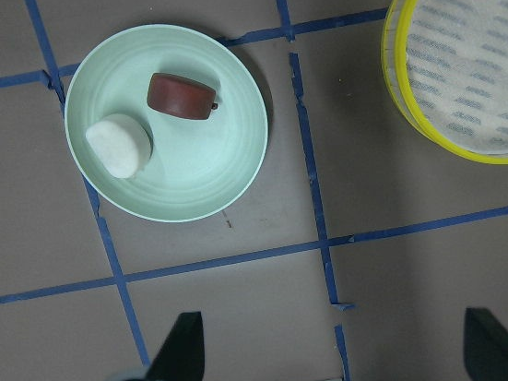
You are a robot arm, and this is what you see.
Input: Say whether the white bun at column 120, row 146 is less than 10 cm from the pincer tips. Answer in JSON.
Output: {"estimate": false}
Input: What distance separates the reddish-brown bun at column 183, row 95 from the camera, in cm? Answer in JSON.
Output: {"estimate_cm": 40.1}
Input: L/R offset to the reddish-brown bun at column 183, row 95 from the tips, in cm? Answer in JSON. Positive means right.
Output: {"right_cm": -12.1}
